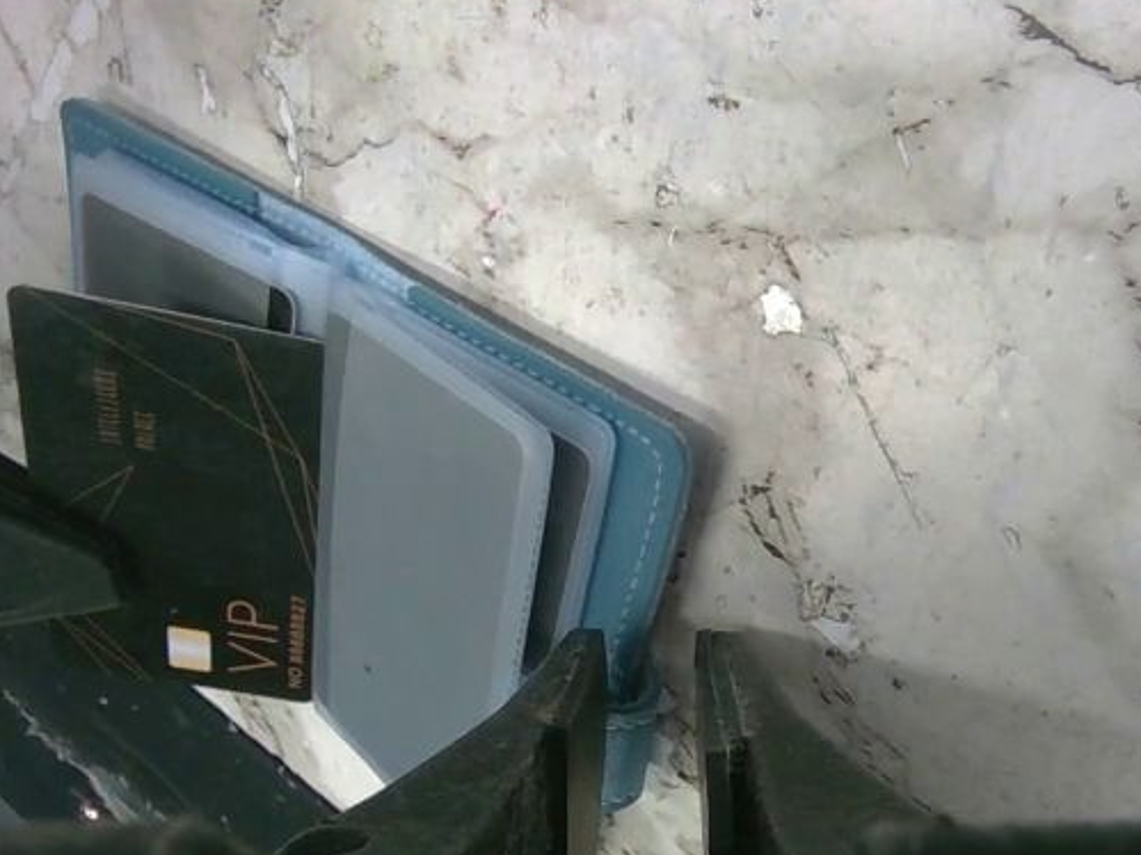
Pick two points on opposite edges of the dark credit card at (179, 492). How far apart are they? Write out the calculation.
Real size ≈ 5.2 cm
Endpoints: (43, 489), (315, 496)
Size in the image = √((315 − 43)² + (496 − 489)²) = 272 px
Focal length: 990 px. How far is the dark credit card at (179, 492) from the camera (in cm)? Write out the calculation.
Depth = focal length × real size ÷ size in the image = 990 × 5.2 ÷ 272 = 18.9 cm
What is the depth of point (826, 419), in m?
0.13
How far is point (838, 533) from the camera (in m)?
0.14
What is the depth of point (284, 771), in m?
0.25
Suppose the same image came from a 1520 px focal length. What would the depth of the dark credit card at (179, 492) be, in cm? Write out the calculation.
Depth = focal length × real size ÷ size in the image = 1520 × 5.2 ÷ 272 = 29.1 cm
